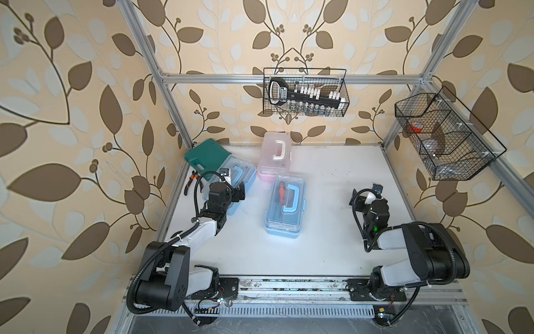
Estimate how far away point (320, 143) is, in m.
1.26
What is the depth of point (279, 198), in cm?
91.2
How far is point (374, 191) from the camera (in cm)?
77.2
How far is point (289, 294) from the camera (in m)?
0.75
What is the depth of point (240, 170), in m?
0.96
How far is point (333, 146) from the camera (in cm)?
123.3
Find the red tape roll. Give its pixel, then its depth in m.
(415, 127), 0.823 m
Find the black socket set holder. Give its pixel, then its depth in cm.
(300, 99), 87.2 cm
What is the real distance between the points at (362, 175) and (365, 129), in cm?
27.9
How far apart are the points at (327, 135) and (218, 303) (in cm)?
96.8
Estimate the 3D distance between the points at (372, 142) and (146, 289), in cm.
126.1
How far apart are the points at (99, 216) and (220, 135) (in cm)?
69.5
